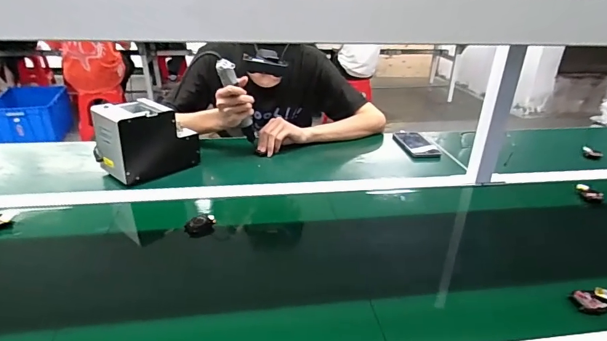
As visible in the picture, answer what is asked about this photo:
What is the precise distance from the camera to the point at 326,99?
1.221 metres

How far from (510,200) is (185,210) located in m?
0.759

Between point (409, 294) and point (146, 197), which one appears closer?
point (146, 197)

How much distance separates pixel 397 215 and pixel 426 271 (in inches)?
6.72

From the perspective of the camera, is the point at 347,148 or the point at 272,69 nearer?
the point at 272,69

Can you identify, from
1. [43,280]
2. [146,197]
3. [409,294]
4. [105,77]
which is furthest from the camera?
[105,77]

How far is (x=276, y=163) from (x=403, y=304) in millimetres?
562

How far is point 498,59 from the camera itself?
31.00 inches

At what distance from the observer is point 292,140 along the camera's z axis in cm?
102.5

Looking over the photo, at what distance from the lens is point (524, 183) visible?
0.865 m

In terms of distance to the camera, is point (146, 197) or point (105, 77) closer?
point (146, 197)

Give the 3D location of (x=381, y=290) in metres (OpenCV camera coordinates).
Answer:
(0.236, 0.363, 1.185)

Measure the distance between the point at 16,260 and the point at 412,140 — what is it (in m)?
1.255

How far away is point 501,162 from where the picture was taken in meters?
1.024

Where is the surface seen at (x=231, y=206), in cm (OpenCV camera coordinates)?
(-19.0, 9.5, 104.2)

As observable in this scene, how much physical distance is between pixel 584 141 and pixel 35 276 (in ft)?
5.596

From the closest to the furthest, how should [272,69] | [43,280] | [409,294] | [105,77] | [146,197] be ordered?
[146,197], [272,69], [409,294], [43,280], [105,77]

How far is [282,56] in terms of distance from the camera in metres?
0.922

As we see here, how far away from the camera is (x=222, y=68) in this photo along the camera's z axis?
2.852 ft

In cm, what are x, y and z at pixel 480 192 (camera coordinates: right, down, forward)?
(40.7, 5.2, 90.4)

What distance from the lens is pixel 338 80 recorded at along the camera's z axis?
46.16 inches

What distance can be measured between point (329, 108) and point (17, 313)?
3.800 ft

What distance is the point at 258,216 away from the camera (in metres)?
1.113
